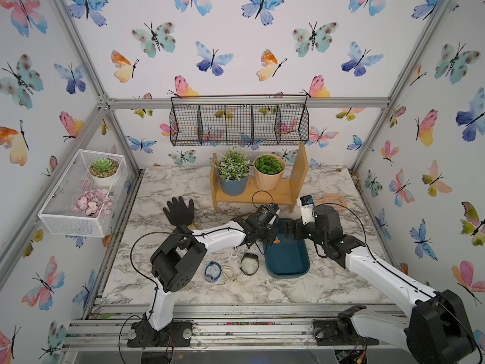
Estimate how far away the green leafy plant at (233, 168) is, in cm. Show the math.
Edges: (217, 168), (249, 168)
Physical size: about 13.3 cm
Apparent size = 249 - 217 = 32 px
Focal length: about 230 px
Distance = focal length * physical size / apparent size = 230 * 13.3 / 32 = 95.6 cm
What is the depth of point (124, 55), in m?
0.834
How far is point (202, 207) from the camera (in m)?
1.078
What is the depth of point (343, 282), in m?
0.862
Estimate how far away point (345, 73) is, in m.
0.889
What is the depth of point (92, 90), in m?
0.884
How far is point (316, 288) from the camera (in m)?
0.850
